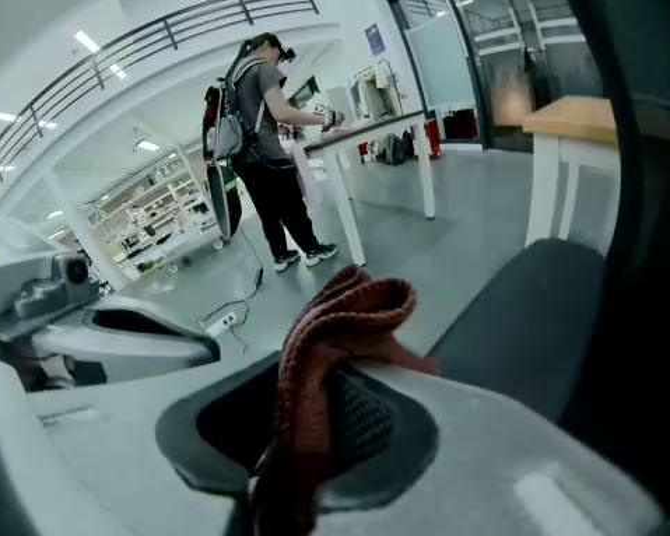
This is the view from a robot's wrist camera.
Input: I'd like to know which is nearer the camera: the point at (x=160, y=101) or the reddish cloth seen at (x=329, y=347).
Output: reddish cloth seen at (x=329, y=347)
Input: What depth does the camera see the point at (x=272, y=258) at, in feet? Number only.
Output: 5.7
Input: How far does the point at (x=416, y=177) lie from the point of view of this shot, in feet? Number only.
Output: 7.3
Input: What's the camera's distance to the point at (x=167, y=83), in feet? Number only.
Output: 5.4
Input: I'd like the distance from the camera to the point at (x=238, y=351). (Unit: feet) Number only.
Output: 3.3
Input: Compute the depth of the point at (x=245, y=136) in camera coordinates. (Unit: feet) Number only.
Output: 2.9
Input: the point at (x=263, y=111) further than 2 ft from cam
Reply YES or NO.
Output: YES
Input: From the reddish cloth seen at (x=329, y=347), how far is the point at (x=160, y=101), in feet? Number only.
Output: 13.4
